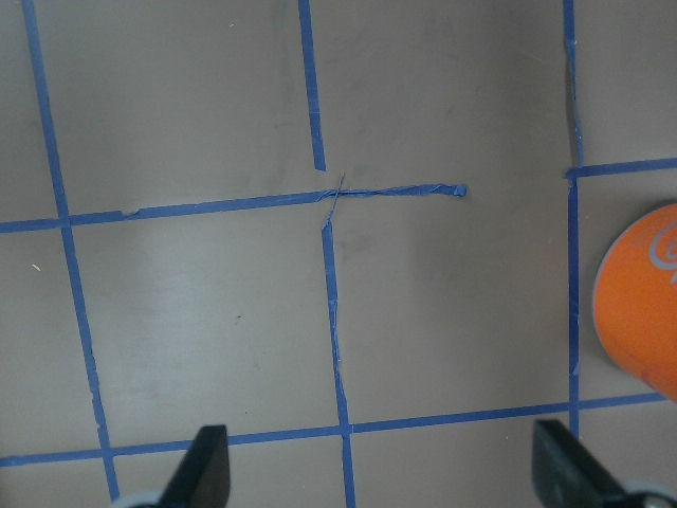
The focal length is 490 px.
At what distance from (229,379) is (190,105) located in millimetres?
265

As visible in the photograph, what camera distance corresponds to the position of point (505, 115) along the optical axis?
0.456 m

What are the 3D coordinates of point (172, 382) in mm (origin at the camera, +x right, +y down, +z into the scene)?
(-166, 126, 490)

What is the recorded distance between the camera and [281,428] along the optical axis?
50.1cm

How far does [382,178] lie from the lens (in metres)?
0.462

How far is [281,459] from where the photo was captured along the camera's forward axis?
50.7 centimetres

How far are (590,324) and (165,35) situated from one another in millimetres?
489

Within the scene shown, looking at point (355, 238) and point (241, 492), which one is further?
point (241, 492)

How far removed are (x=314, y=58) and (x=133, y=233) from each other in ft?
0.766

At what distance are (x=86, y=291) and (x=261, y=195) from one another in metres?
0.194

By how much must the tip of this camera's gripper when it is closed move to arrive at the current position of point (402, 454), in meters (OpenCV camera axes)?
(0.053, 0.149, 0.349)

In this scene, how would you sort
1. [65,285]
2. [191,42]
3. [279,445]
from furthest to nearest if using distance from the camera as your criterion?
1. [279,445]
2. [65,285]
3. [191,42]

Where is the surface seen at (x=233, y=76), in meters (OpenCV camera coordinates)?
(-0.096, -0.162, 0.443)

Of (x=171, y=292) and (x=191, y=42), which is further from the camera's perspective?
(x=171, y=292)

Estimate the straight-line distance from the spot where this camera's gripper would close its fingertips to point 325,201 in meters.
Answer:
0.324

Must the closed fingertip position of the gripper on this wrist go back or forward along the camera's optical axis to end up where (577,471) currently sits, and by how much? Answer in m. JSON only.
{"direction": "back", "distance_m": 0.043}

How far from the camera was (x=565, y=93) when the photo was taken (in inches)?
17.88

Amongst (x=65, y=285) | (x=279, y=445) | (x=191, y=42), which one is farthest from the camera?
(x=279, y=445)

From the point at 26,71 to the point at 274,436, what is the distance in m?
0.415

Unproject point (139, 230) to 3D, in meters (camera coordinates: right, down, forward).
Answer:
(-0.189, -0.024, 0.463)

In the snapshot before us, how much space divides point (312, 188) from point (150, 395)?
26.2 cm

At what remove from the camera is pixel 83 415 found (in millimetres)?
493

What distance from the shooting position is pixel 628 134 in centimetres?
46.2

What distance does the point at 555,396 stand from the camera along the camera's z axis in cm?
50.4

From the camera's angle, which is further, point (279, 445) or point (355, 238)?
point (279, 445)

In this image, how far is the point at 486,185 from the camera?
46.6cm

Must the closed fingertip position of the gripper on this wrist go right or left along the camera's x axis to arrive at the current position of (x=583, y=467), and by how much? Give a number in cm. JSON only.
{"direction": "right", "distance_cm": 4.6}
